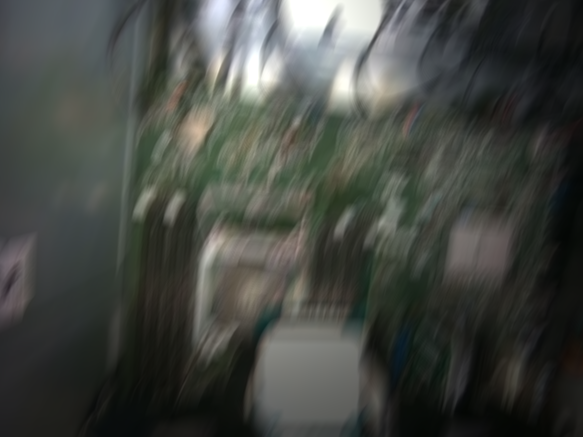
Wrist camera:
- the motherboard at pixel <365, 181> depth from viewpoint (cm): 26.1
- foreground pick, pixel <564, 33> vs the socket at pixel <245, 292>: pixel <564, 33>
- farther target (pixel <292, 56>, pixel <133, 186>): pixel <133, 186>
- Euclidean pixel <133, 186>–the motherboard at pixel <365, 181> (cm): 16.7
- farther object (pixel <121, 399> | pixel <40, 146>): pixel <121, 399>
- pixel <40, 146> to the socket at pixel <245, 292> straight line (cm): 15.7
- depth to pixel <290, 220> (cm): 26.2
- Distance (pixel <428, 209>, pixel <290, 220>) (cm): 9.9
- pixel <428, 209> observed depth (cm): 25.7
